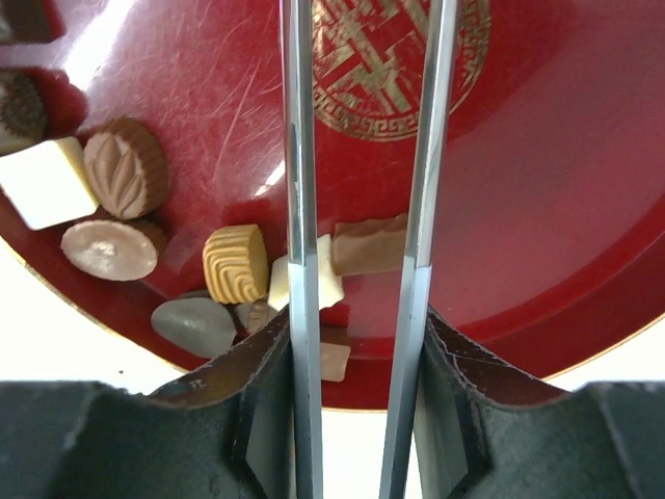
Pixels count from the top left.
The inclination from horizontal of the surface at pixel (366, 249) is 12 degrees.
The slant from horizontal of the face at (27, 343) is 0 degrees.
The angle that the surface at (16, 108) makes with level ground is 82 degrees.
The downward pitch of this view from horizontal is 62 degrees.
